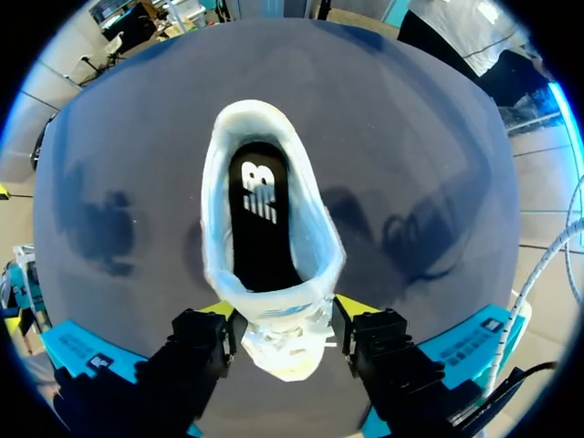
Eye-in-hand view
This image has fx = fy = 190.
[request] Estimate how far from the lens the spot at pixel <371, 197> is. Give it in centimeters. Leave out the unit.
[reply] 22.9
[request] Quick one: the spot at pixel <201, 181> nearer the lens than the spot at pixel <276, 193>? Answer yes or no.
[reply] no
[request] camera to the spot at pixel <433, 304> distance pls
Give it in centimeters. Leave out the unit.
[reply] 24.1
[request] How far back from the lens is the spot at pixel <183, 204> (centimeters)? Leave out the unit.
[reply] 21.4
[request] How far back from the lens is the spot at pixel <191, 98> (centimeters)? Leave out the unit.
[reply] 21.1
